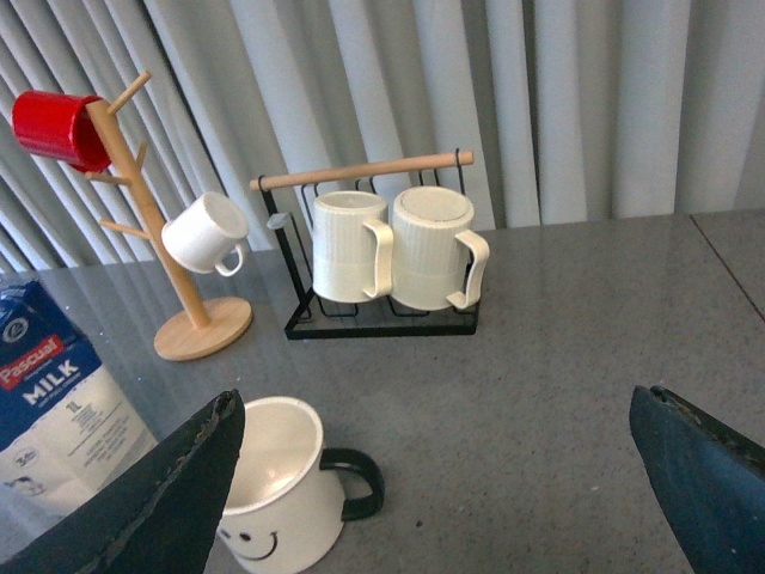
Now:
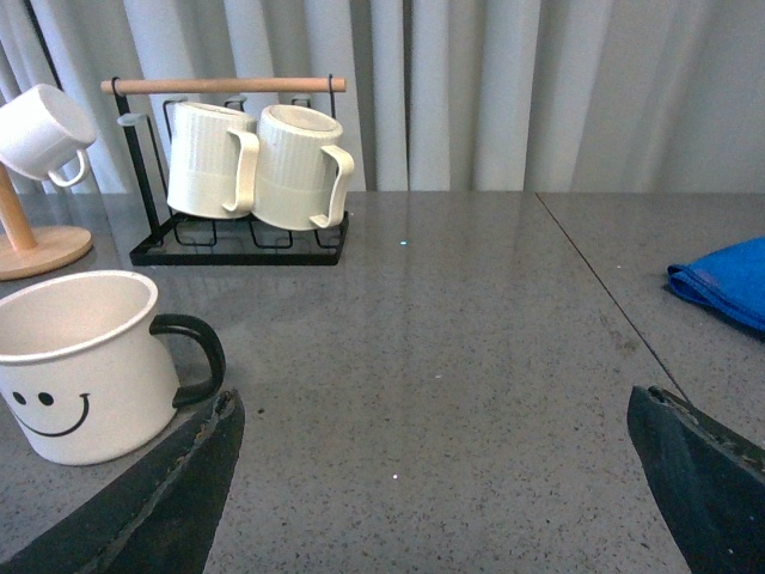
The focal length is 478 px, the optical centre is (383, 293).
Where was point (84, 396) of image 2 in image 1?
[273, 534]
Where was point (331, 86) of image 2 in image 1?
[458, 160]
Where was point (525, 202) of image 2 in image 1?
[678, 232]
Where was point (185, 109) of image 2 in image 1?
[324, 209]
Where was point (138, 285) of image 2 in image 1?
[304, 415]
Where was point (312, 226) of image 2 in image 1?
[450, 305]
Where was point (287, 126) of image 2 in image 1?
[420, 220]
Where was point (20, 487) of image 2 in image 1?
out of view
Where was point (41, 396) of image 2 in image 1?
[241, 535]
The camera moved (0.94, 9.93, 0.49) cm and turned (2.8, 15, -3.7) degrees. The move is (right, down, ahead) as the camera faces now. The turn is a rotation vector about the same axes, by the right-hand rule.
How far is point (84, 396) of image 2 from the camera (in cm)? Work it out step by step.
Match in image 1: (273, 534)
Lens distortion: small
With the camera's turn undone = (273, 534) rotated by (-2.8, -15, 3.7) degrees = (105, 580)
Parallax in y = 580 - 396 = 184 px
Pixels from centre = 580 - 293 = 287 px
Depth = (focal length · move down - pixels from centre · move ahead) / parallax = (478 · 9.93 - 287 · 0.49) / 184 = (4746.54 - 140.63) / 184 = 4605.91 / 184 = 25.0 cm
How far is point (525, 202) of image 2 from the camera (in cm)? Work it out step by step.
Match in image 1: (678, 232)
Lens distortion: small
With the camera's turn undone = (678, 232) rotated by (-2.8, -15, 3.7) degrees = (528, 274)
Parallax in y = 274 - 202 = 72 px
Pixels from centre = 274 - 293 = -19 px
Depth = (focal length · move down - pixels from centre · move ahead) / parallax = (478 · 9.93 - (-19) · 0.49) / 72 = (4746.54 - (-9.31)) / 72 = 4755.85 / 72 = 66.1 cm
